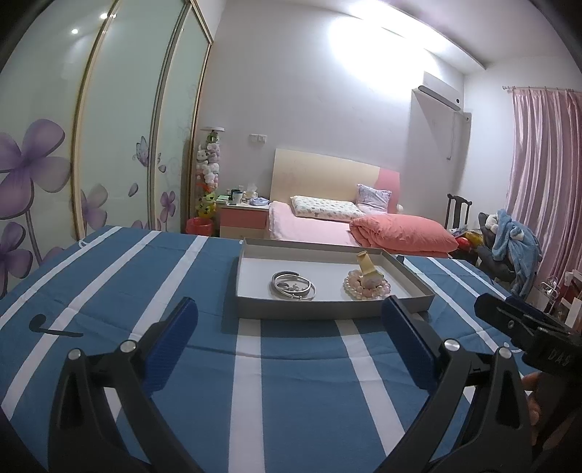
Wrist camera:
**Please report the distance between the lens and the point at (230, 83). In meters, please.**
From the viewpoint of this photo, the point at (230, 83) is 1.90 meters away.

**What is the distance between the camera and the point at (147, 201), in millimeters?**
Relative to the camera, the point at (147, 201) sits at a depth of 1358 millimeters.

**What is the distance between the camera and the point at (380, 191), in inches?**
Relative to the camera, the point at (380, 191) sits at a depth of 92 inches.

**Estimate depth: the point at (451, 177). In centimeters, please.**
The camera sees the point at (451, 177) at a depth of 254 centimeters.

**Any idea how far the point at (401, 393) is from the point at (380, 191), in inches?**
Straight-line distance, the point at (401, 393) to the point at (380, 191): 96 inches.

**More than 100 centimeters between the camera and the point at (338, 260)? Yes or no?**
No

